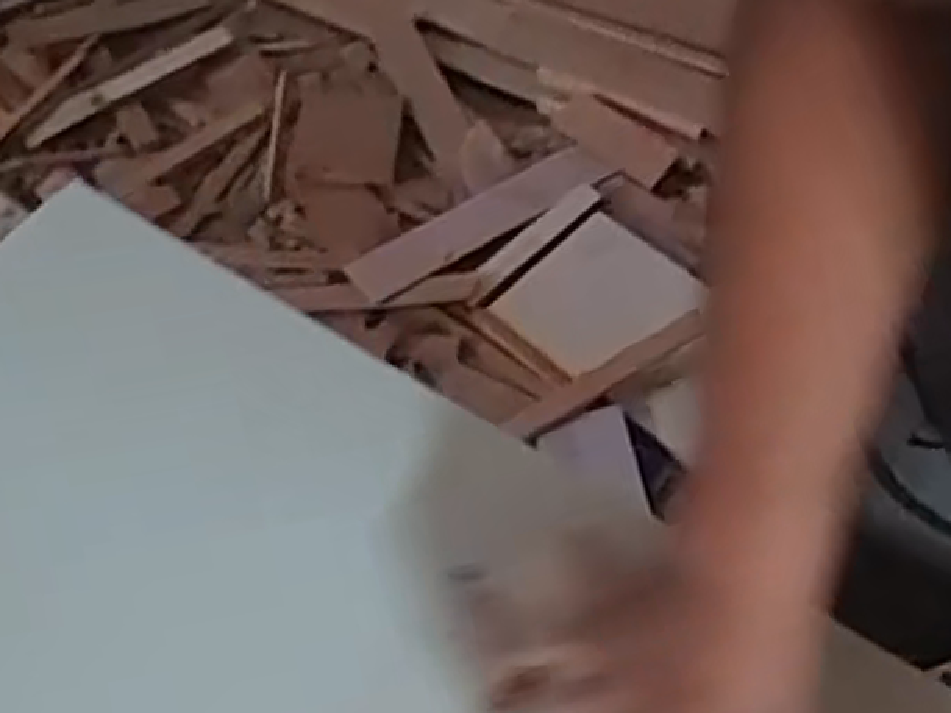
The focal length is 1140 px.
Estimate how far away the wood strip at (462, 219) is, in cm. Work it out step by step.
Edge pixels: (354, 287), (596, 158)
Physical size ≈ 39.0 cm
Size in pixels = √((596 − 354)² + (287 − 158)²) = 274 px
Distance = focal length × physical size / size in pixels = 1140 × 39.0 / 274 = 162.3 cm
